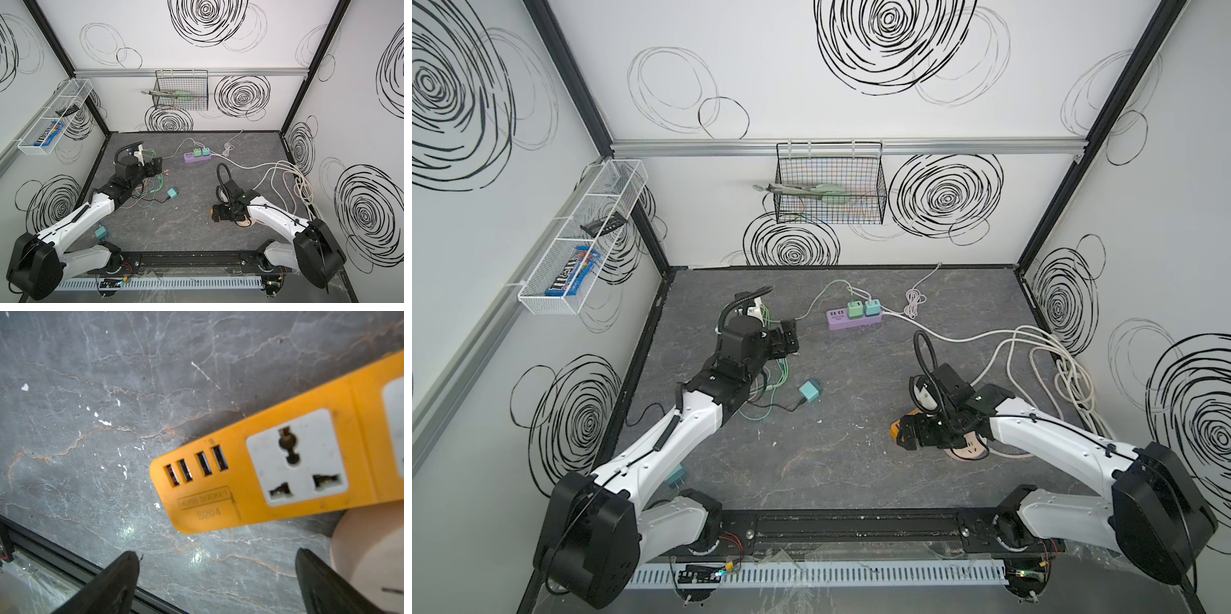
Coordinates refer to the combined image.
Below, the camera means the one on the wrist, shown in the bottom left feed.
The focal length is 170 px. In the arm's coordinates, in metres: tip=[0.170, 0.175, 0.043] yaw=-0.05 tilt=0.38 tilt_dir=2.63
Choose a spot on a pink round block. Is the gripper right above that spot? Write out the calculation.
Pink round block: pixel (399, 560)
Spot straight below the gripper: (231, 518)
Error right in the image ~ 0.080 m
Error up in the image ~ 0.017 m (as if seen from straight overhead; perspective puts the point's pixel below the landing spot)
Image right, in the arm's axes = (cos(yaw), sin(yaw)) = (cos(-0.05), sin(-0.05)) = (0.999, -0.050)
Image up, in the arm's axes = (-sin(yaw), cos(yaw)) = (0.050, 0.999)
Move = error right * image right + error up * image up = 0.080 * (0.999, -0.050) + 0.017 * (0.050, 0.999) = (0.081, 0.013) m
Target = tip + move = (0.170, 0.175) + (0.081, 0.013) = (0.251, 0.188) m
Distance to move = sqrt(0.081**2 + 0.013**2) = 0.082 m
Lined up (within 0.02 m)? 0.082 >= 0.02, so no
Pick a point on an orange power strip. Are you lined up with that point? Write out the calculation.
Orange power strip: pixel (307, 457)
Spot straight below the gripper: (231, 518)
Error right in the image ~ 0.038 m
Error up in the image ~ 0.057 m
Image right, in the arm's axes = (cos(yaw), sin(yaw)) = (cos(-0.05), sin(-0.05)) = (0.999, -0.050)
Image up, in the arm's axes = (-sin(yaw), cos(yaw)) = (0.050, 0.999)
Move = error right * image right + error up * image up = 0.038 * (0.999, -0.050) + 0.057 * (0.050, 0.999) = (0.041, 0.055) m
Target = tip + move = (0.170, 0.175) + (0.041, 0.055) = (0.211, 0.230) m
Distance to move = sqrt(0.041**2 + 0.055**2) = 0.069 m
Lined up (within 0.02 m)? 0.069 >= 0.02, so no
